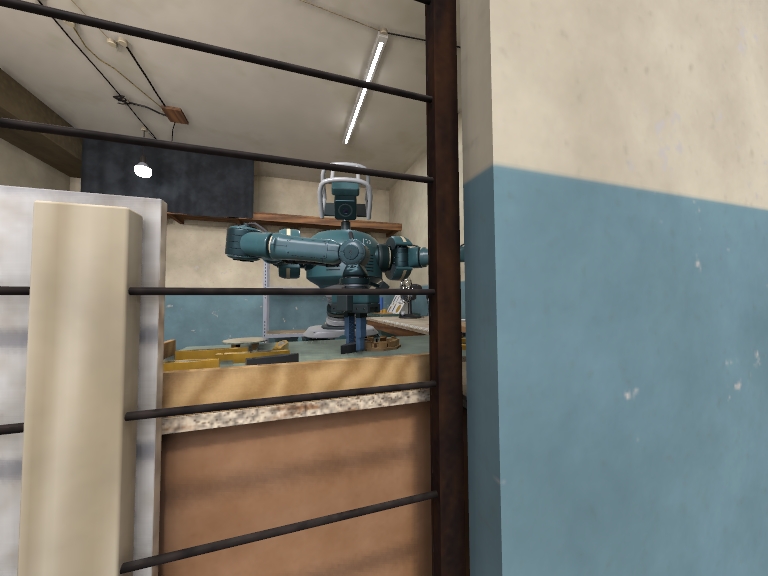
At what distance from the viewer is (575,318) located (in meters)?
0.36

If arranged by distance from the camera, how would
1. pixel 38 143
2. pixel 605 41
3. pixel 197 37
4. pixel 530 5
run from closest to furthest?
pixel 530 5 → pixel 605 41 → pixel 197 37 → pixel 38 143

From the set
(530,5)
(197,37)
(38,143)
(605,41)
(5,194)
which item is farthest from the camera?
(38,143)

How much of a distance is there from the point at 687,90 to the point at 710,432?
1.700 ft

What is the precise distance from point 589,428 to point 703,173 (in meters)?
0.44

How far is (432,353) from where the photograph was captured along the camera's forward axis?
1.268ft

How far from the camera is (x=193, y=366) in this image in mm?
478

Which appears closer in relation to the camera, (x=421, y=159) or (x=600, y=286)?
(x=600, y=286)

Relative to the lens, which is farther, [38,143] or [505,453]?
[38,143]

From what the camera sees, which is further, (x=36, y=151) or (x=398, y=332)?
(x=36, y=151)

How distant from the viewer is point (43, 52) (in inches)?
72.73

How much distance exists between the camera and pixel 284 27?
1688 mm

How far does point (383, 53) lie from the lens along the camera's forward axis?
1871mm

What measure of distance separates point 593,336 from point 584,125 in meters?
0.27

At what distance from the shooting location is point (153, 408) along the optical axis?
30.4 cm

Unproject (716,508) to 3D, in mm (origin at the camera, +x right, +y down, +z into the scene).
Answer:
(488, 324, 426)

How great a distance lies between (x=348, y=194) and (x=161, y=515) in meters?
0.97

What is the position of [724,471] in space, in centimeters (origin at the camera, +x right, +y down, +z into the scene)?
(51.1, 27.6, 43.5)

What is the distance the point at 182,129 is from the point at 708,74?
3449mm

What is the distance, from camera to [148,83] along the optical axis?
2116 mm

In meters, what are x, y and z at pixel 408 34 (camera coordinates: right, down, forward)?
(0.147, -1.520, 1.738)

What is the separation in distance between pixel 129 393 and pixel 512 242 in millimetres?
426

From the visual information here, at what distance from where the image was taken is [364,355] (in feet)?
2.03
